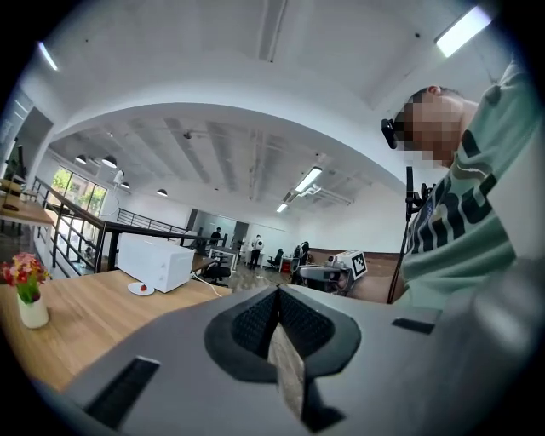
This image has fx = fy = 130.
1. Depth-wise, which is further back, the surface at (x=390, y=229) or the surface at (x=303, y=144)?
The surface at (x=390, y=229)
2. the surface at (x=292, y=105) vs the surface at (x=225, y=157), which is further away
The surface at (x=225, y=157)
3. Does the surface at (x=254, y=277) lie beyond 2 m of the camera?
Yep
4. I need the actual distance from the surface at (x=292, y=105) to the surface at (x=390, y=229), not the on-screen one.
2.60 m
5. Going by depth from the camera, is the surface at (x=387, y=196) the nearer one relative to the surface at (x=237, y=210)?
Yep
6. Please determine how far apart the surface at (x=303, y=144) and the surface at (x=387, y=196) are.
2.34 m
